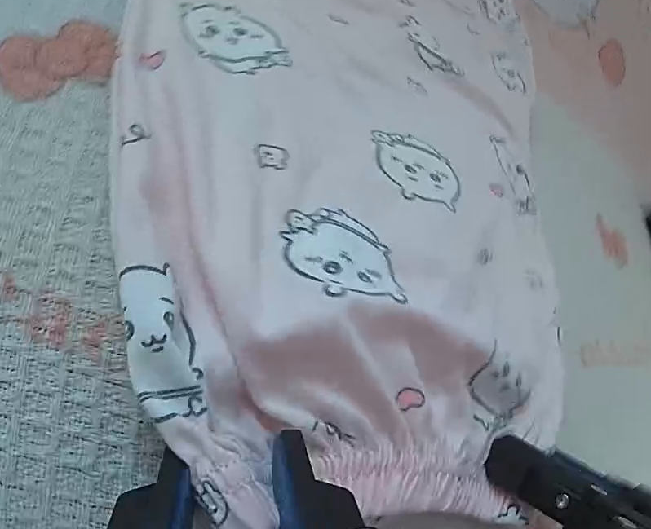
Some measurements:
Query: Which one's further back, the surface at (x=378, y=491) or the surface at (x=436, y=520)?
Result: surface at (x=436, y=520)
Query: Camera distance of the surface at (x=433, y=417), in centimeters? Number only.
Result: 13.9
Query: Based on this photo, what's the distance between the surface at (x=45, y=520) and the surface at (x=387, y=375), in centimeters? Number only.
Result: 9.7
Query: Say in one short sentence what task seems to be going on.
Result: A gripper seems to be handling a pink printed garment, perhaps to fold or straighten it.
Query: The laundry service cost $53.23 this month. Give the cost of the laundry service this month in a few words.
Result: $53.23
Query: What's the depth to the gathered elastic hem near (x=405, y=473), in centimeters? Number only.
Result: 12.7
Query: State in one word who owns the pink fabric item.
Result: Unknown
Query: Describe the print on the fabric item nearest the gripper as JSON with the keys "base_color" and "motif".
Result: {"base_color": "pale pink", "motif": "outlined cartoon animal characters"}
